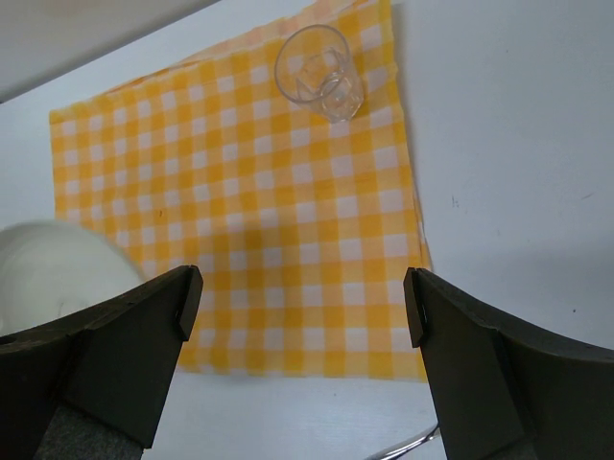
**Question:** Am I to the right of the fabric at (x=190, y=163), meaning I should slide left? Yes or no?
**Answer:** yes

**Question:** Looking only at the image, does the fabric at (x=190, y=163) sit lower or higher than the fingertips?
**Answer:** higher

